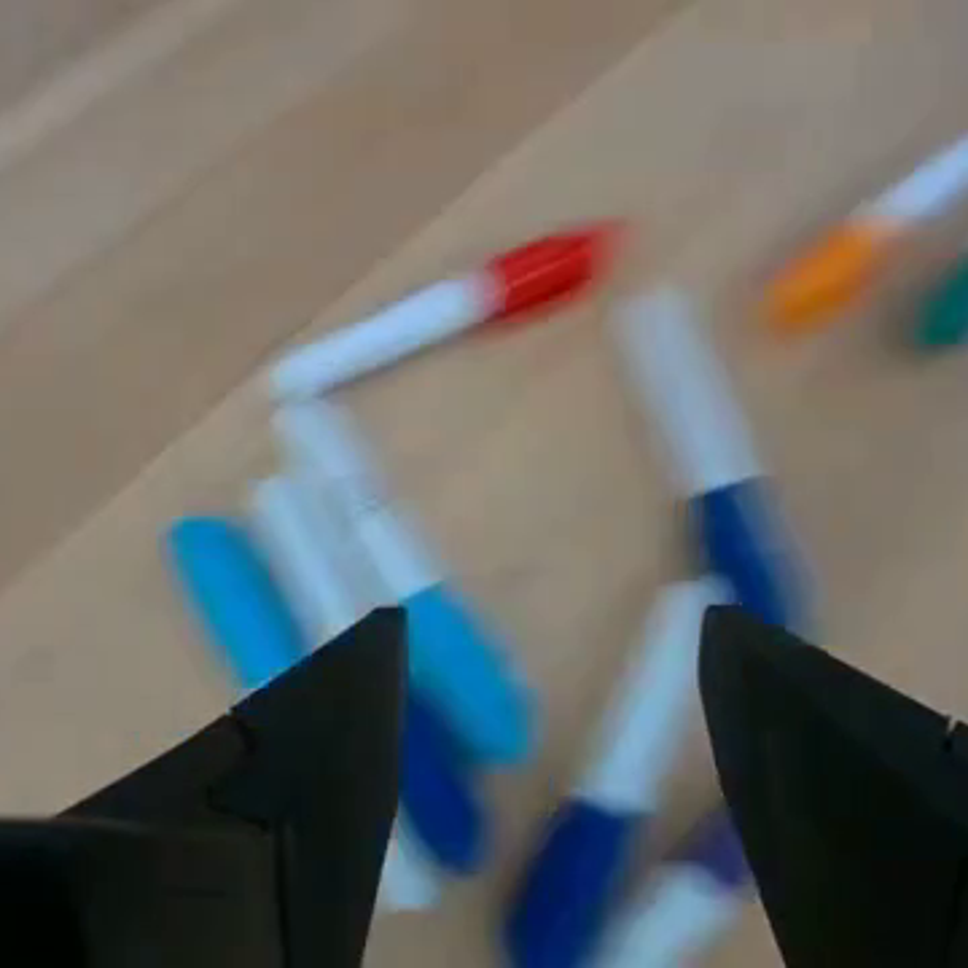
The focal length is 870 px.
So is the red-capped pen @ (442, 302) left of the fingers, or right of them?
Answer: Left, I think.
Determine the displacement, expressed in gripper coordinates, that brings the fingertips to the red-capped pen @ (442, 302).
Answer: The gripper should go 1.2 cm to the left, 2.7 cm up and 11.1 cm forward.
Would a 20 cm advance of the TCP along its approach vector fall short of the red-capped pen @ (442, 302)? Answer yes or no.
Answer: no
